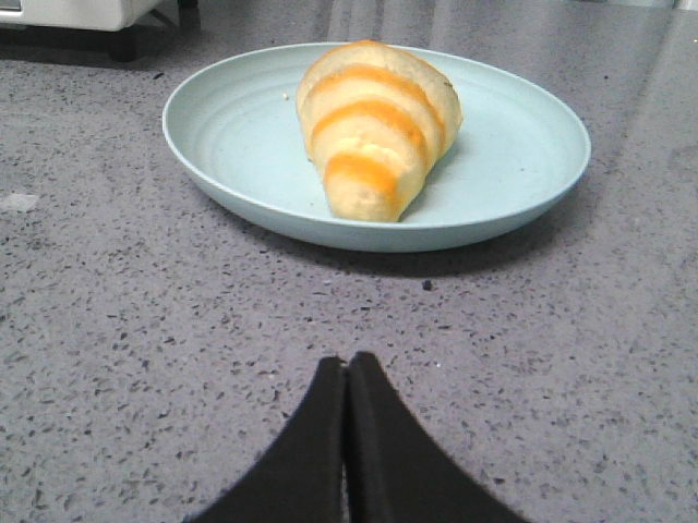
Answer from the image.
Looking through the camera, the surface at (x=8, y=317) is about 17.8 cm away.
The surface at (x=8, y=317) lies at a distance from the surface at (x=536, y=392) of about 17.2 cm.
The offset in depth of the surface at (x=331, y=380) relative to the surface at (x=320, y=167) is -14.6 cm.
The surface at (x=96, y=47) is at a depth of 37.1 cm.
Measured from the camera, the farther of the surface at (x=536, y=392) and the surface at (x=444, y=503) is the surface at (x=536, y=392).
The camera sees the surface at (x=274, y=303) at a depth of 19.0 cm.
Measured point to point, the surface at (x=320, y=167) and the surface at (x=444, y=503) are 19.5 cm apart.
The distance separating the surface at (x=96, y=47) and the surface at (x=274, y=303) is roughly 28.3 cm.
